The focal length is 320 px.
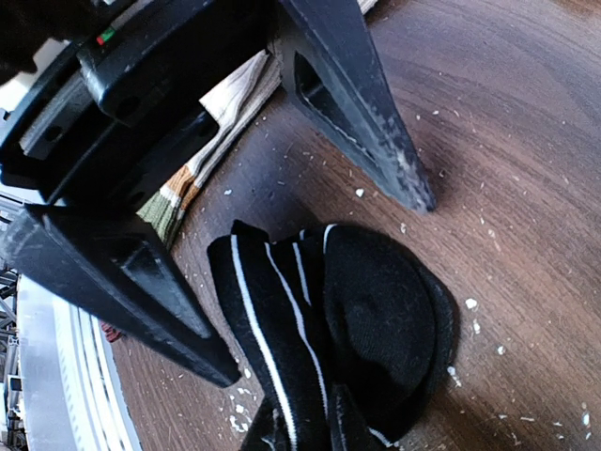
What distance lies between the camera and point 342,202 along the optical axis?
117 millimetres

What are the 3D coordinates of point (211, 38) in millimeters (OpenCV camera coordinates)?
(-24, -49, 72)

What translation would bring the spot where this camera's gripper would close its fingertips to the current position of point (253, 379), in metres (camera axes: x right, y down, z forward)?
(-0.022, 0.008, 0.025)

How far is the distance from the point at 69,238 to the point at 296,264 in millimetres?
68

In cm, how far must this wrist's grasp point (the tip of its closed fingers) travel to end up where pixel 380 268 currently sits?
4.6

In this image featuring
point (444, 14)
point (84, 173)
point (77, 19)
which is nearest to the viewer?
point (77, 19)

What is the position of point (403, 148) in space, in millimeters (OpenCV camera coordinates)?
(26, -19, 80)

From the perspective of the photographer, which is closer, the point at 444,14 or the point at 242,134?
the point at 444,14

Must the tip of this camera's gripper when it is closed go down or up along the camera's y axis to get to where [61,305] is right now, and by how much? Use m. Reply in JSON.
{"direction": "down", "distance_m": 0.040}

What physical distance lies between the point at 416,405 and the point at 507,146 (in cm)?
8.4

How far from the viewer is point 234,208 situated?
15.0 centimetres

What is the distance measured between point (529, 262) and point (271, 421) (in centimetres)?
8.1

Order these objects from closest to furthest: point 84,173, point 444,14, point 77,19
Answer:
point 77,19 → point 84,173 → point 444,14

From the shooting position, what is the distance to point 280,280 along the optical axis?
0.09 m

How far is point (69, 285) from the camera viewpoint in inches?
2.57

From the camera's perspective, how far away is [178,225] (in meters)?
0.17

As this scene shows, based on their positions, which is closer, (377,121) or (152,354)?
(377,121)

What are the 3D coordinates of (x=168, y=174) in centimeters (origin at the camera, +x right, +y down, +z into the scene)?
(-5.3, -1.9, 11.6)

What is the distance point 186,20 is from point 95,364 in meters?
0.26

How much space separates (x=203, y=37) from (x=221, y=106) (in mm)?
101

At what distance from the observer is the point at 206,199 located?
0.17m

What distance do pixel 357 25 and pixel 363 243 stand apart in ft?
0.21

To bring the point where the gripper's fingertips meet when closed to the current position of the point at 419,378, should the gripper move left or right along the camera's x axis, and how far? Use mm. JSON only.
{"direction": "right", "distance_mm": 30}

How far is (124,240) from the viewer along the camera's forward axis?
0.317 ft

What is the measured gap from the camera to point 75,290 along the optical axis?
0.07 m

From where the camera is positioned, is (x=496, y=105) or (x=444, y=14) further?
(x=444, y=14)

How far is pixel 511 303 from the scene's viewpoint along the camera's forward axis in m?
0.07
